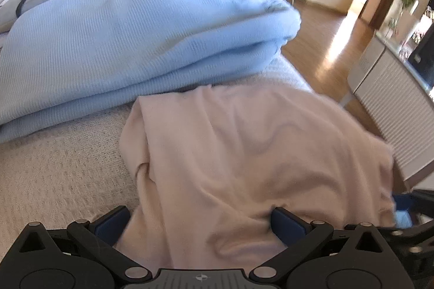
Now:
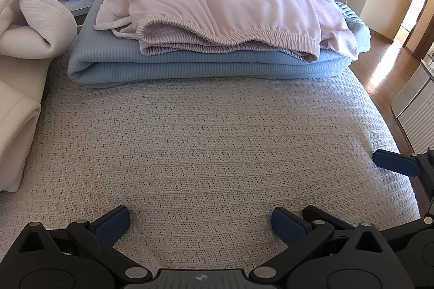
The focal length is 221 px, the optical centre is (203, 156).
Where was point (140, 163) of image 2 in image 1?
[53, 215]
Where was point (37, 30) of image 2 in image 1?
out of view
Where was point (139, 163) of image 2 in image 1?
[52, 214]
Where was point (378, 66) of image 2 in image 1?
[333, 40]
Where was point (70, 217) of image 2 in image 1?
hidden
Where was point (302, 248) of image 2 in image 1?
on the gripper
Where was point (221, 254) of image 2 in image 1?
out of view
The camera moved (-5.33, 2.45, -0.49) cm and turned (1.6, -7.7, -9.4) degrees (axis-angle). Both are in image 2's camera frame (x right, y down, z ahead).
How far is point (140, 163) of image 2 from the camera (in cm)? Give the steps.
Same point in image 1: (53, 215)
Lens distortion: too large to triangulate
Estimated depth ≈ 14.6 cm
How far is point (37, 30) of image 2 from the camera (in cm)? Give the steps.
Same point in image 1: out of view, so can't triangulate
Estimated depth ≈ 10.8 cm
